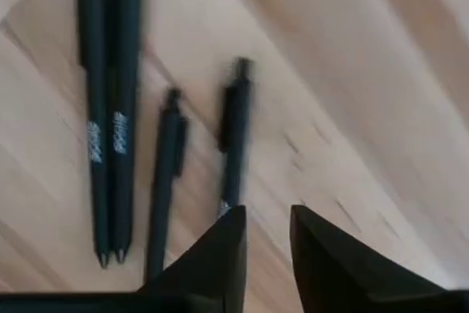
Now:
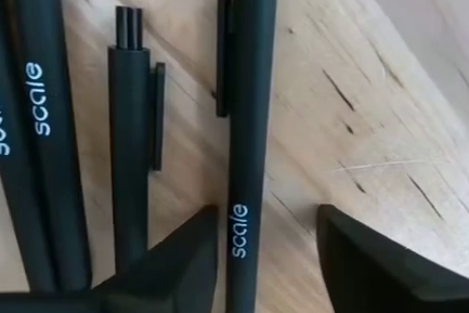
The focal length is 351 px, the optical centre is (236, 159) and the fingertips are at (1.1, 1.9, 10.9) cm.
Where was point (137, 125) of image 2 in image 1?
[171, 151]
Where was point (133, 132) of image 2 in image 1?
[169, 155]
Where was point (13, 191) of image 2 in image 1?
[97, 183]
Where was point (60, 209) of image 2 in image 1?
[120, 195]
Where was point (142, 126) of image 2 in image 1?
[173, 152]
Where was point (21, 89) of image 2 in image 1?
[109, 125]
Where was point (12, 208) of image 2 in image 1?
[94, 193]
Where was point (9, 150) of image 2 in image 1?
[100, 159]
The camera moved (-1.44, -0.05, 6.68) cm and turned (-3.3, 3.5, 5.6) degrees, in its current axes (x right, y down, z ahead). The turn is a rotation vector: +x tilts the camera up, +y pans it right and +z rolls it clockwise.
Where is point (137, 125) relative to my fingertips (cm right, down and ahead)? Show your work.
Same point in image 1: (171, 151)
Lens distortion: small
Corrected for the turn = (171, 151) rotated by (3.3, -3.5, -5.6) degrees = (147, 138)
Disparity in y = 138 - 125 = 13 px
Pixels from centre = 138 - 159 = -21 px
Depth = (focal length × move down - pixels from centre × move ahead) / disparity = (351 × (-0.05) - (-21) × 6.68) / 13 = (-17.55 - (-140.28)) / 13 = 122.73 / 13 = 9.4 cm
Right of the camera = (x - centre x) × depth / focal length = (137 - 236) × 9.4 / 351 = -2.7 cm
Down from the camera = (y - centre y) × depth / focal length = (125 - 159) × 9.4 / 351 = -0.9 cm
Offset = (right, down, depth) - fingertips = (-2.7, -0.9, 9.4) - (1.1, 1.9, 10.9) = (-3.8, -2.8, -1.5) cm
Would the fingertips close on that exact spot? no
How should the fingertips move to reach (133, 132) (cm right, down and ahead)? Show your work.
Same point in image 1: (169, 155)
Lens distortion: small
Corrected for the turn = (169, 155) rotated by (3.3, -3.5, -5.6) degrees = (145, 142)
Disparity in x = 145 - 133 = 12 px
Pixels from centre = 145 - 236 = -91 px
Depth = (focal length × move right - pixels from centre × move ahead) / disparity = (351 × (-1.44) - (-91) × 6.68) / 12 = (-505.44 - (-607.88)) / 12 = 102.44 / 12 = 8.5 cm
Right of the camera = (x - centre x) × depth / focal length = (133 - 236) × 8.5 / 351 = -2.5 cm
Down from the camera = (y - centre y) × depth / focal length = (132 - 159) × 8.5 / 351 = -0.7 cm
Offset = (right, down, depth) - fingertips = (-2.5, -0.7, 8.5) - (1.1, 1.9, 10.9) = (-3.6, -2.6, -2.4) cm
Would the fingertips close on that exact spot? no
